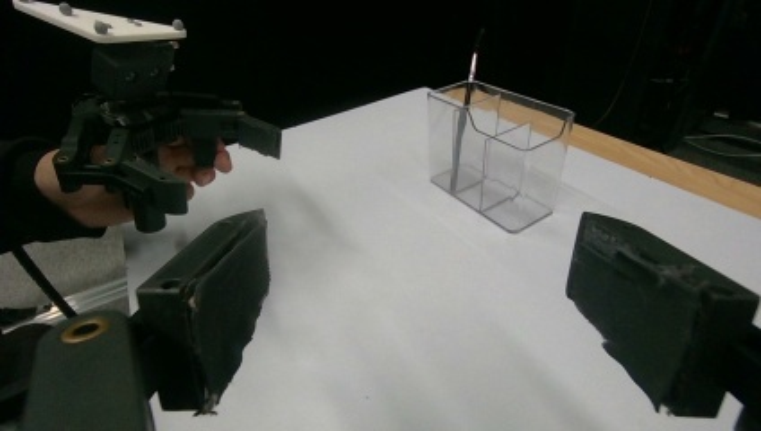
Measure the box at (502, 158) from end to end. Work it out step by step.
True size ≈ 13.1 cm
Endpoints: (430, 136), (560, 177)
Size in the image = √((560 − 430)² + (177 − 136)²) = 136 px
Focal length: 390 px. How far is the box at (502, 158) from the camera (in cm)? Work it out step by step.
Distance = focal length × true size / size in the image = 390 × 13.1 / 136 = 37.6 cm
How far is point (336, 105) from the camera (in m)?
1.26
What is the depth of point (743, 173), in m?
1.47
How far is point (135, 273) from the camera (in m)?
0.36
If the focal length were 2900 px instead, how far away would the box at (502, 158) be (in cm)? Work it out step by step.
Distance = focal length × true size / size in the image = 2900 × 13.1 / 136 = 279.3 cm
